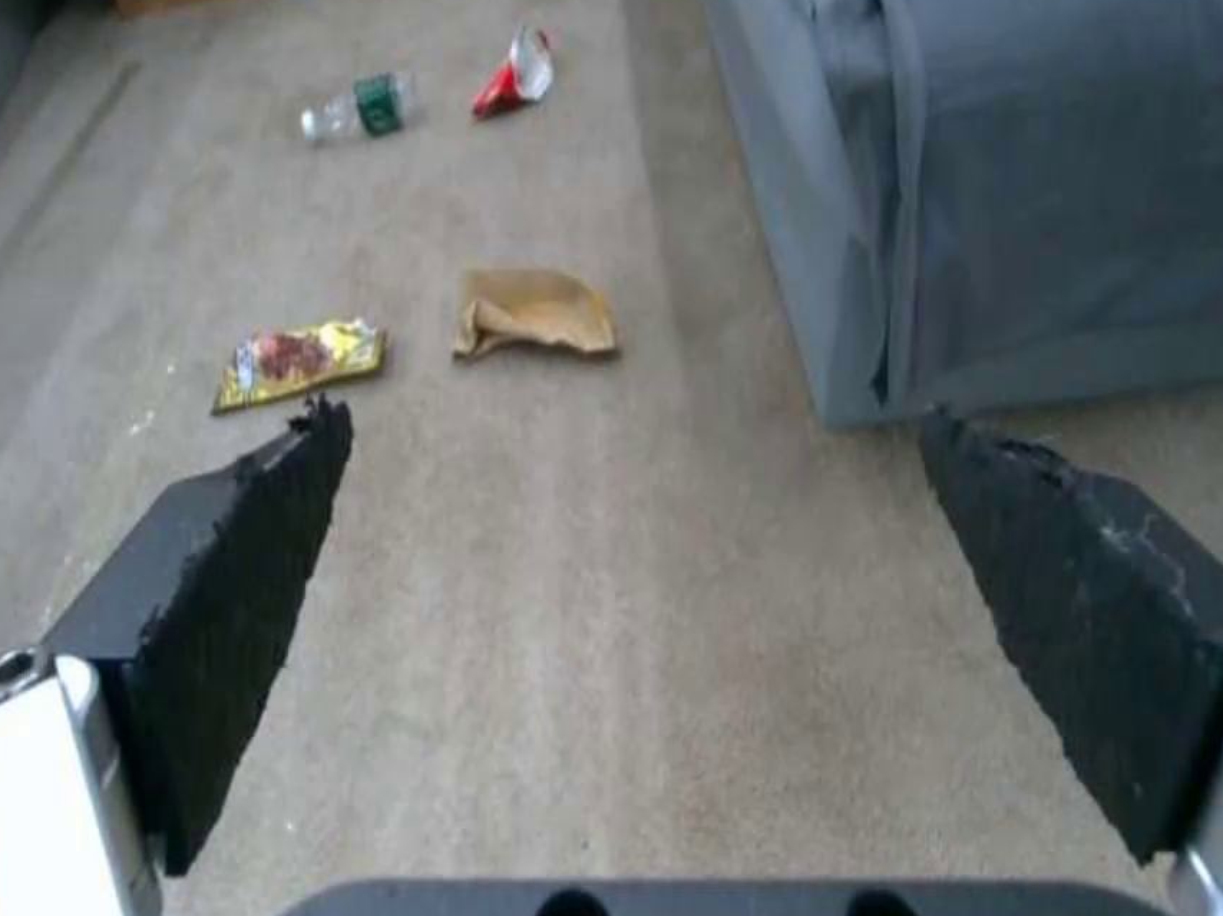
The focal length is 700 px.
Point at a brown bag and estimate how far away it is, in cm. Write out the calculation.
Pixel: (534, 314)
Endpoints: (461, 313), (610, 310)
Size in pixels = sqrt((610 - 461)^2 + (313 - 310)^2) = 149 px
Actual size ≈ 15.9 cm
Depth = focal length * actual size / size in pixels = 700 * 15.9 / 149 = 74.7 cm
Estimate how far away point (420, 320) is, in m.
0.821
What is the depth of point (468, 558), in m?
0.630
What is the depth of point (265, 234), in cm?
97.0
